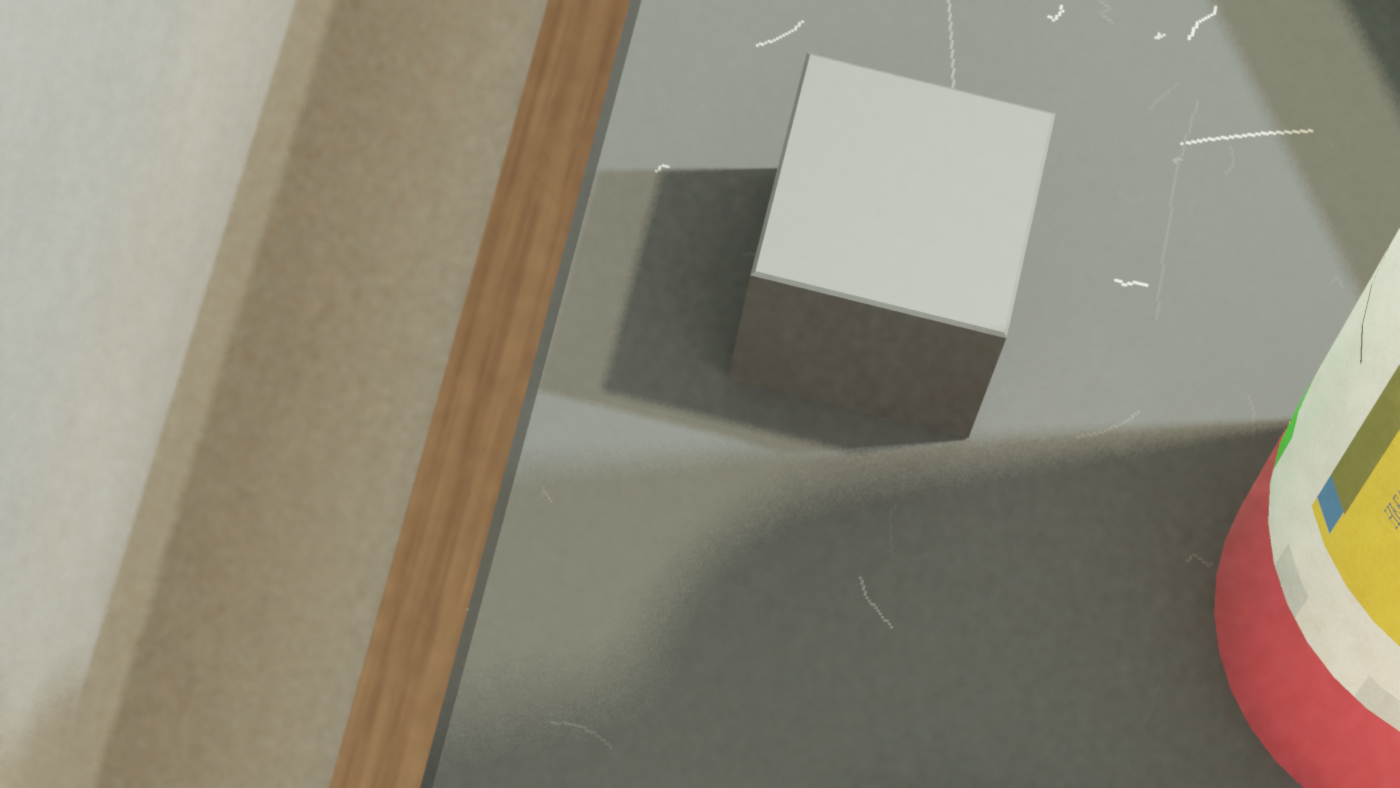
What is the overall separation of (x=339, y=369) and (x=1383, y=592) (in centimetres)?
48.9

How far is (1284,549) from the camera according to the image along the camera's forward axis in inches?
21.90

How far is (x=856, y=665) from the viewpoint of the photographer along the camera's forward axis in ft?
1.95

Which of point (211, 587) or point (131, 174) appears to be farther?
point (211, 587)

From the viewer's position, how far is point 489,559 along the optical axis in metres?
0.60

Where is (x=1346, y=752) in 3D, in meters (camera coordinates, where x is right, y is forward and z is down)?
(0.099, 0.571, 0.055)

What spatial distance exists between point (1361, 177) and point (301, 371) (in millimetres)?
335

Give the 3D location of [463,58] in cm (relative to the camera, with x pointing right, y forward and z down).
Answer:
(-7.0, 110.5, -10.0)

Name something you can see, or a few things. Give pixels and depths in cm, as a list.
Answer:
- block (891, 245): 57.8 cm

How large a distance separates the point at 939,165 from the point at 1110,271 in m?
0.05

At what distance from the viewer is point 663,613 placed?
0.59m

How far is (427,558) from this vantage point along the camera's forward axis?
4.172ft

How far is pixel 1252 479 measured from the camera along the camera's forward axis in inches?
24.08

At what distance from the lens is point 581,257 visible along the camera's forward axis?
0.62m

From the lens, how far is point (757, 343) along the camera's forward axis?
1.955 ft

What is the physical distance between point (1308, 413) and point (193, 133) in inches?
8.58

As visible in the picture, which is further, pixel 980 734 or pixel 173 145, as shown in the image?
pixel 173 145

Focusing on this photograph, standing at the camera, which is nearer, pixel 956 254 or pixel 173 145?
pixel 956 254
